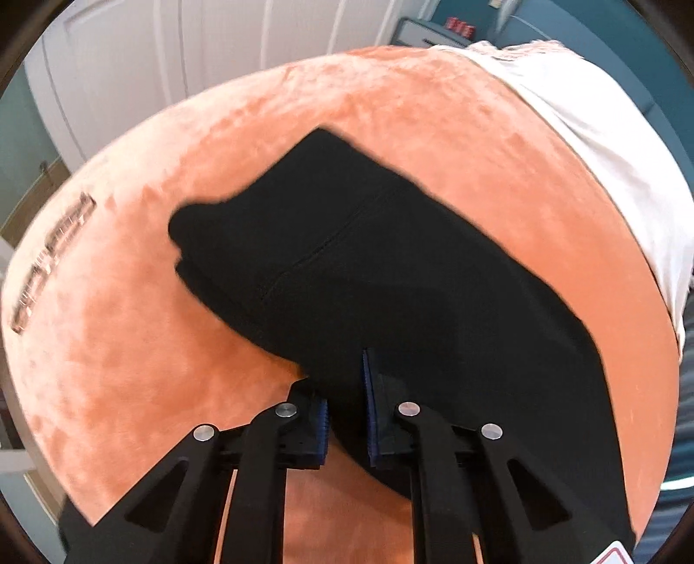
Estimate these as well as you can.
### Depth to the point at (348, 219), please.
6.2 inches

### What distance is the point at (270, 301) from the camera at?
5.2 inches

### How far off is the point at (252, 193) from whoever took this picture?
6.3 inches

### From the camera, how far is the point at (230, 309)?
5.3 inches

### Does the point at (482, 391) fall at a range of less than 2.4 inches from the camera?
no

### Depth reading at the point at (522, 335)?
6.3 inches

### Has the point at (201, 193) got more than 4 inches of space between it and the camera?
yes

